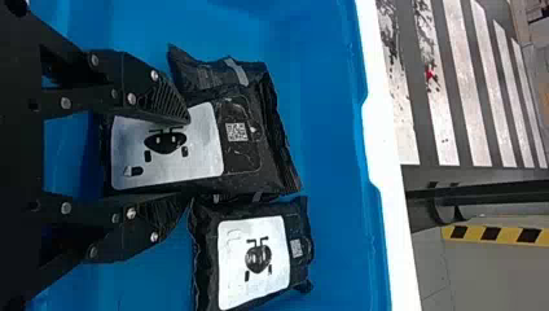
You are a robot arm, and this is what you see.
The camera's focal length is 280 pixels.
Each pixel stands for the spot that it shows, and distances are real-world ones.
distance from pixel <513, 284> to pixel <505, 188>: 1.00 metres.
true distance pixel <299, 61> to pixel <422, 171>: 2.01 metres.
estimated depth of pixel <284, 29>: 0.30 metres.
